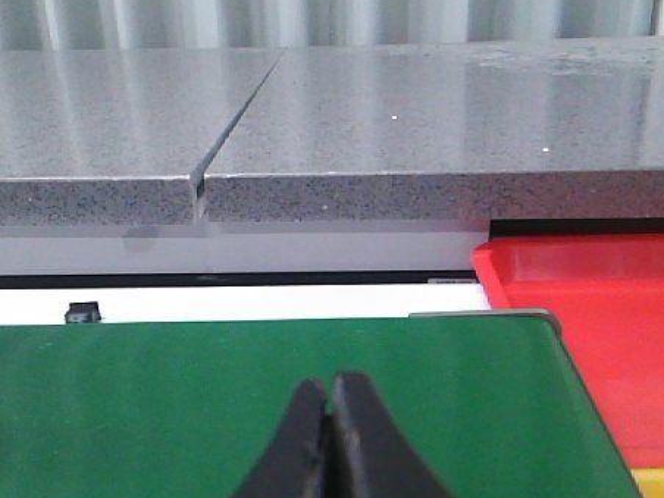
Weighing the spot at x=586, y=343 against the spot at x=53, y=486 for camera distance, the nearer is the spot at x=53, y=486.
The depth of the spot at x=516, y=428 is 29.3 cm.
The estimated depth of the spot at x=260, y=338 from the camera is 35.8 cm.
